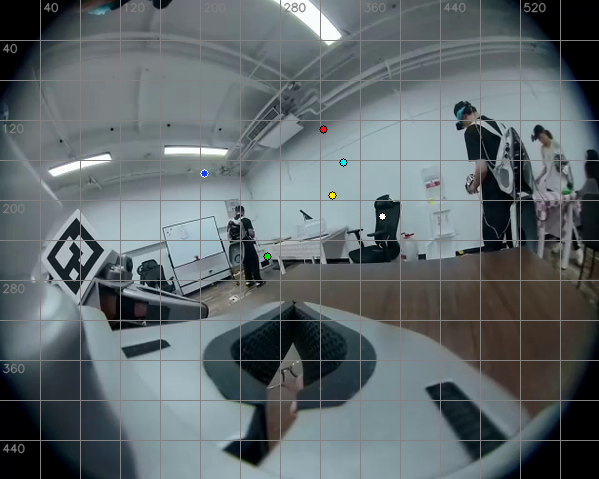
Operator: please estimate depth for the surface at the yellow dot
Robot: 8.1 ft
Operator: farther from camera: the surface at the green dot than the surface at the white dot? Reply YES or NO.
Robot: YES
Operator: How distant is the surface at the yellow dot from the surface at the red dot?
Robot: 4.1 ft
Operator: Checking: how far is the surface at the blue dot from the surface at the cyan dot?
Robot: 11.2 ft
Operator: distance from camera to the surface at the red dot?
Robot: 7.4 ft
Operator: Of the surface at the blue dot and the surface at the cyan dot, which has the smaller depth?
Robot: The surface at the cyan dot
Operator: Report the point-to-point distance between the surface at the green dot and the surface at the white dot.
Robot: 10.5 ft
